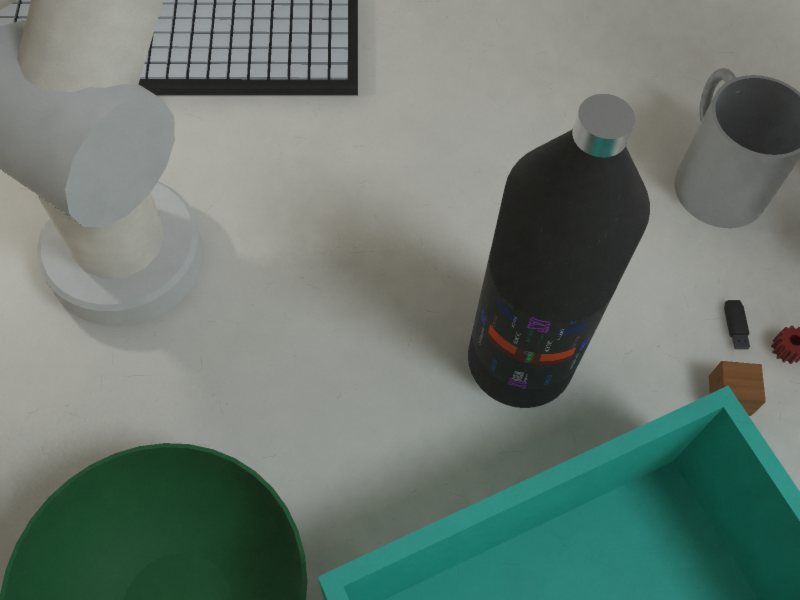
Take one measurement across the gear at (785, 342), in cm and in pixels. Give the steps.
Actual span ≈ 2.8 cm
Opposite edges: (785, 327), (785, 361)
Span in the image = 361 - 327 = 34 px
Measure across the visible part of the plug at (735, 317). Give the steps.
Actual span ≈ 4.2 cm
Opposite edges: (732, 300), (742, 348)
Span in the image = √((742 - 732)² + (348 - 300)²) = 49 px
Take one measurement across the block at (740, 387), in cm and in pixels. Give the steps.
Actual span ≈ 4.2 cm
Opposite edges: (709, 385), (764, 390)
Span in the image = √((764 - 709)² + (390 - 385)²) = 55 px
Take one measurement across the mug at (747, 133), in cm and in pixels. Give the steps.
Actual span ≈ 13.2 cm
Opposite edges: (718, 226), (766, 77)
Span in the image = √((766 - 718)² + (226 - 77)²) = 157 px
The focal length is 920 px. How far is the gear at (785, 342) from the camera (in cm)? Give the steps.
Distance = focal length × actual span / span in the image = 920 × 2.8 / 34 = 75.8 cm
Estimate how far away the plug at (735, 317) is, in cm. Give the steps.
Distance = focal length × actual span / span in the image = 920 × 4.2 / 49 = 78.9 cm
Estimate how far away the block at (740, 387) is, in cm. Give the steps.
Distance = focal length × actual span / span in the image = 920 × 4.2 / 55 = 70.3 cm
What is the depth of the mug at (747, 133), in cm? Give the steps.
Distance = focal length × actual span / span in the image = 920 × 13.2 / 157 = 77.4 cm
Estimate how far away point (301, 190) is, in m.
0.831
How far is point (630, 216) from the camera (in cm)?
52.8
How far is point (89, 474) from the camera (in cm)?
62.7
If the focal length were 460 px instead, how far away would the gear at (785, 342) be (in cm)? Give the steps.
Distance = focal length × actual span / span in the image = 460 × 2.8 / 34 = 37.9 cm
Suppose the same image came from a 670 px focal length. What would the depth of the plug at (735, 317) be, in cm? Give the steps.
Distance = focal length × actual span / span in the image = 670 × 4.2 / 49 = 57.4 cm
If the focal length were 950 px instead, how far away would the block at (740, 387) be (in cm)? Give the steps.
Distance = focal length × actual span / span in the image = 950 × 4.2 / 55 = 72.5 cm
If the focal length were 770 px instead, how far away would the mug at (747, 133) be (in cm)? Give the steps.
Distance = focal length × actual span / span in the image = 770 × 13.2 / 157 = 64.7 cm
